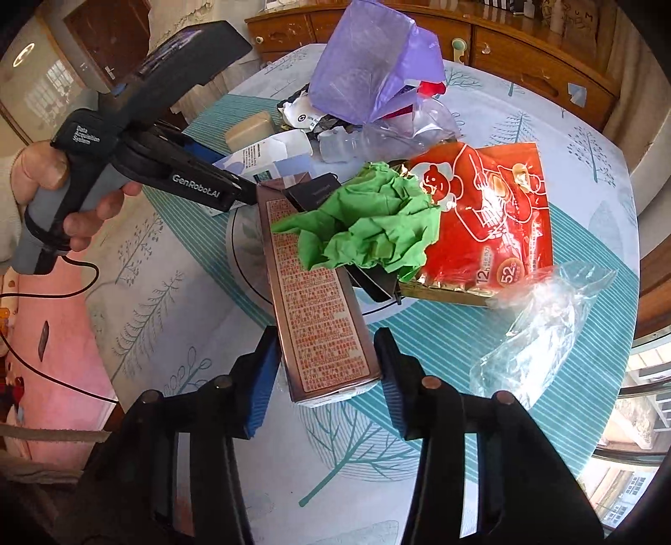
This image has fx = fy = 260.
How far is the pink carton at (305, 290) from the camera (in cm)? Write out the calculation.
Actual size ≈ 3.6 cm
Opposite edges: (272, 298), (349, 282)
Size in pixels = sqrt((349 - 272)^2 + (298 - 282)^2) = 79 px
Distance = focal length * actual size / size in pixels = 260 * 3.6 / 79 = 11.8 cm
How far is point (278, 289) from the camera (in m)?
0.120
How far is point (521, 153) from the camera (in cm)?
12.9
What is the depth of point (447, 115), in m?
0.170
